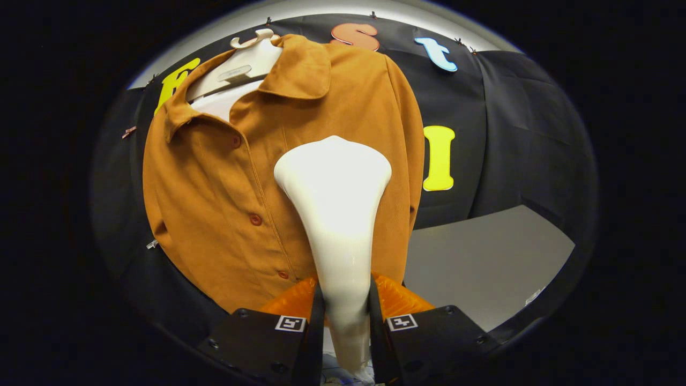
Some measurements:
Which of the grey desk located at (482, 262) and pixel (237, 246) is at the greater distance from the camera?
Answer:
That's the grey desk located at (482, 262).
How much distance lies between the shirt located at (235, 177) and the grey desk located at (482, 262), point to point, in mm?
Answer:
Roughly 418 millimetres in a straight line.
Camera-to-shirt located at (235, 177) range, in mm?
Answer:
It's 151 millimetres away.
From the camera's point of view, is pixel (351, 129) more than 200 millimetres away?
Answer:
No.
Which one's nearer, pixel (377, 264) or pixel (429, 136)?
Answer:
Pixel (377, 264) is the nearer one.
Going by depth from the camera, is pixel (259, 260) the nearer one relative to pixel (334, 71)?
Answer:
No.
Checking: how far is pixel (304, 80) from my camera right now, in mm?
Answer:
It's roughly 121 millimetres from the lens.
